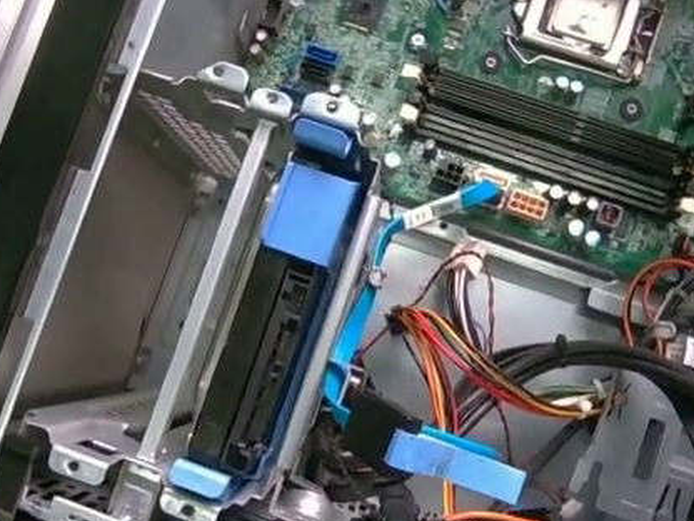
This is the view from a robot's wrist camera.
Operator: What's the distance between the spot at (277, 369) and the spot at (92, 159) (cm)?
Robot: 8.1
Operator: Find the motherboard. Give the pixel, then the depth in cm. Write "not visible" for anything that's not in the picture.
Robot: (549, 40), 34.4cm
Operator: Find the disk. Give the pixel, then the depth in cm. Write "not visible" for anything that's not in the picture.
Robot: (317, 216), 19.8cm
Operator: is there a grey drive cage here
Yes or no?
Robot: Yes.
